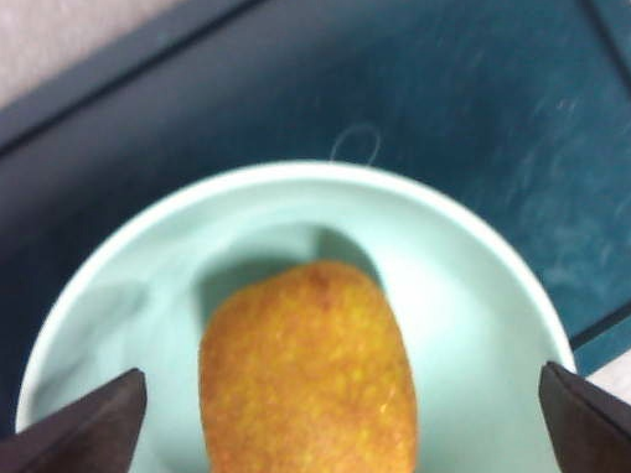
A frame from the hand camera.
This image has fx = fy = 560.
Question: Point x=436, y=46 or point x=255, y=303, which one's closer?
Answer: Point x=255, y=303

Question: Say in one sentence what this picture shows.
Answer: A brown-orange, fruit-like object sits in a pale green bowl on a dark surface, with the dark tips of a gripper at the edges.

Question: depth of point x=298, y=462
Answer: Approx. 5.2 in

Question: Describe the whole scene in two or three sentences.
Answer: A pale green round bowl holding a rounded, brown-orange object that looks like a fruit rests on a dark blue-green surface. Two dark gripper tips reach in from the lower left and lower right. Lighter beige areas show at the top left and lower right corners.

Question: What's the z-distance of point x=286, y=290 from the camera?
Answer: Approx. 5.6 in

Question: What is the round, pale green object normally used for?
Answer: Holding or serving food

Question: In terms of distance to the camera, which is greater: point x=482, y=52 or the golden fruit seen at x=309, y=400?
Answer: Point x=482, y=52

